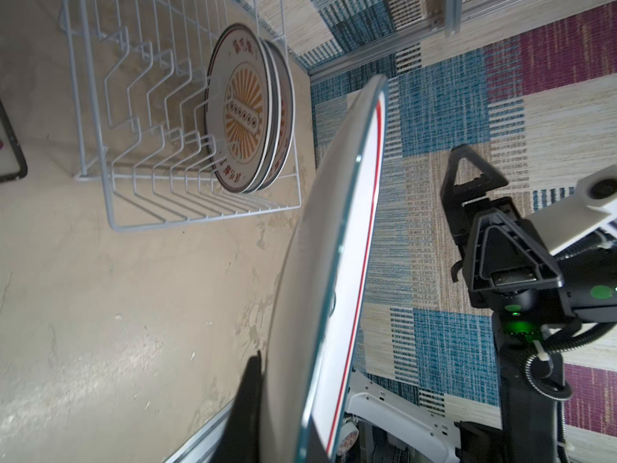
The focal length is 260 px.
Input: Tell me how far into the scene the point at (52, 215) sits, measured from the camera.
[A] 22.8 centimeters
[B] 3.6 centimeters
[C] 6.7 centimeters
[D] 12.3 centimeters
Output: A
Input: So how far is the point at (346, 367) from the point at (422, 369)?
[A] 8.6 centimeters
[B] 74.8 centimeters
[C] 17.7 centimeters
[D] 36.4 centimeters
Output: B
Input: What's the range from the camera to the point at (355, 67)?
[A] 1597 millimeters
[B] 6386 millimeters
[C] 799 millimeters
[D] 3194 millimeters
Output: C
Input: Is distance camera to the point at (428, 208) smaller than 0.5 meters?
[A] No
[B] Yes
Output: A
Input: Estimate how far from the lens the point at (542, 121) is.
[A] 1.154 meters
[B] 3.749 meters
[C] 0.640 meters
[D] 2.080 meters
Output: C
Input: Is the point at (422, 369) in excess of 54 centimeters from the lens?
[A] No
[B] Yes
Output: B
